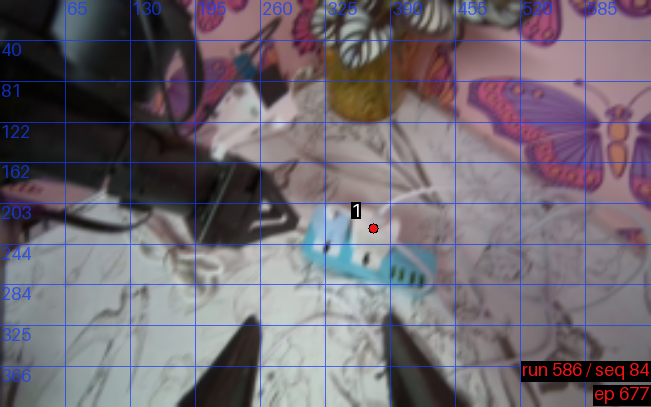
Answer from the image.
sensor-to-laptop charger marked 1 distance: 23 cm.
